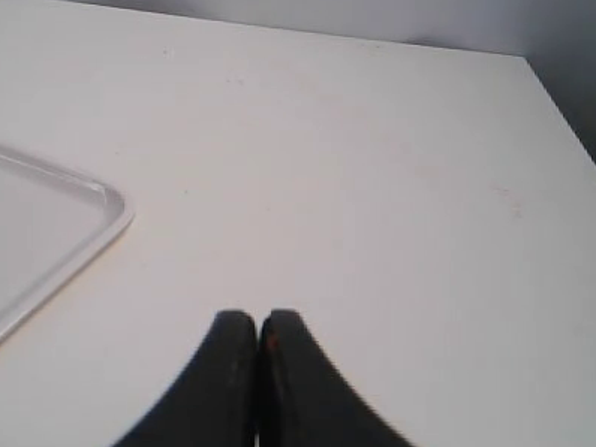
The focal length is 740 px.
Depth-wise, which is further back, the spot at pixel <511, 120> or the tray @ <69, 187>?
Answer: the spot at pixel <511, 120>
Depth-wise, which is further back, the spot at pixel <538, 361> or the spot at pixel <6, 48>?
Answer: the spot at pixel <6, 48>
Depth-wise, which is further back, the spot at pixel <66, 340> or the spot at pixel <397, 94>?
Answer: the spot at pixel <397, 94>
Depth-wise, which is further back, the spot at pixel <123, 350> or the spot at pixel <291, 404>?
Answer: the spot at pixel <123, 350>
